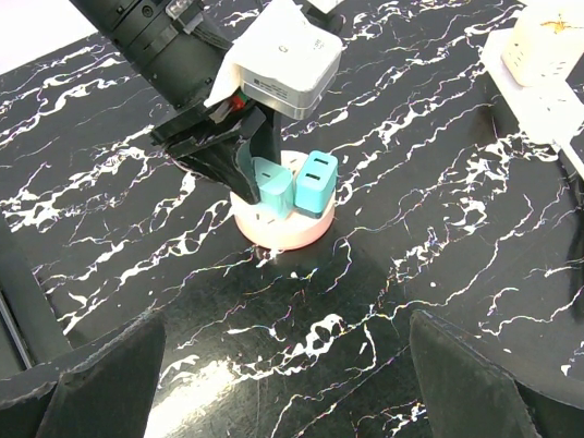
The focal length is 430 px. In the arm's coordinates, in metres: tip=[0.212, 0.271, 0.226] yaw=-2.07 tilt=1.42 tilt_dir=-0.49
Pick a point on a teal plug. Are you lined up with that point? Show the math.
Teal plug: at (316, 179)
Spot straight below the gripper: (302, 434)
Gap right in the picture ≈ 0.017 m
Gap up in the picture ≈ 0.187 m
Picture right, in the arm's axes = (cos(yaw), sin(yaw)) = (cos(-2.07), sin(-2.07)) = (-0.479, -0.878)
Picture up, in the arm's axes = (-sin(yaw), cos(yaw)) = (0.878, -0.479)
Move = gap right * picture right + gap up * picture up = 0.017 * (-0.479, -0.878) + 0.187 * (0.878, -0.479) = (0.156, -0.104) m
New position = tip + move = (0.212, 0.271) + (0.156, -0.104) = (0.368, 0.167) m
Distance to move = sqrt(0.156^2 + (-0.104)^2) = 0.187 m
Lined up (within 0.02 m)? 0.187 >= 0.02, so no
